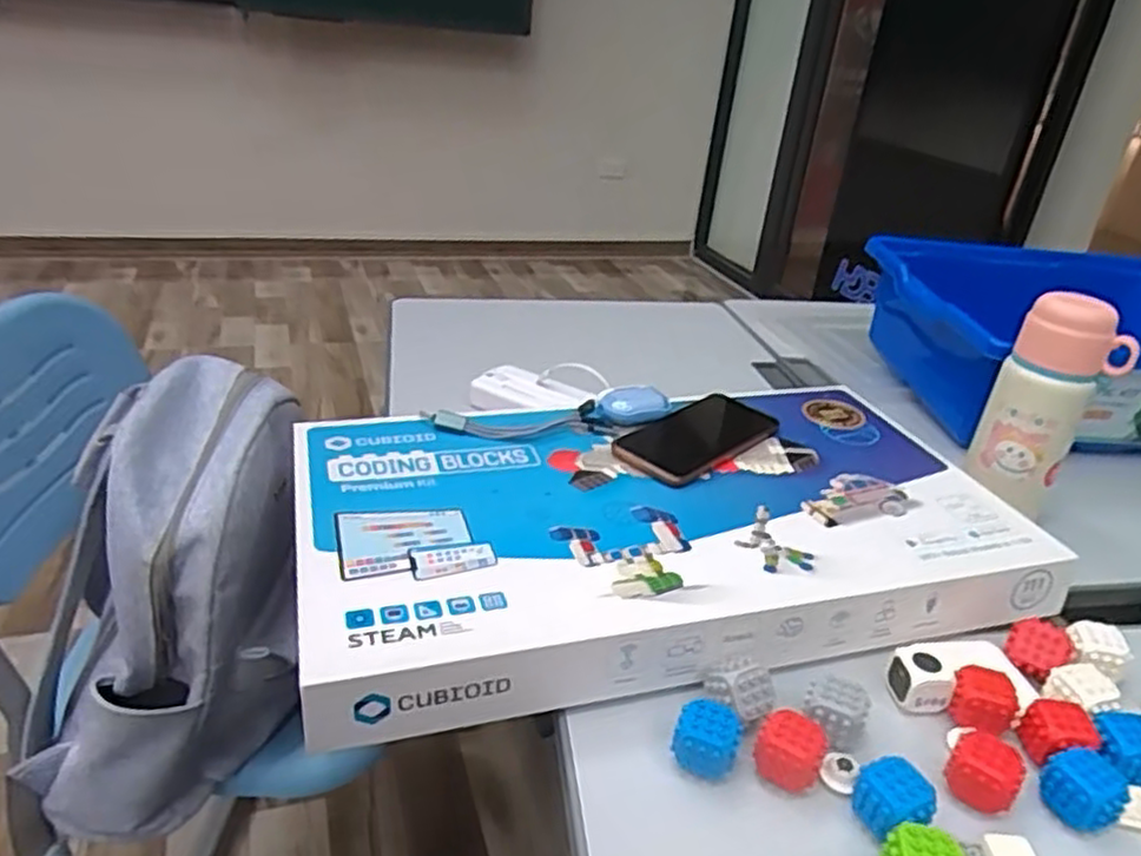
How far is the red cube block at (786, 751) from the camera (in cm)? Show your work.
Opposite edges: (791, 708), (791, 794)
Actual span ≈ 5.0 cm
Span in pixels = 794 − 708 = 86 px
Focal length ≈ 790 px
Distance = focal length × actual span ÷ span in pixels = 790 × 5.0 ÷ 86 = 45.9 cm
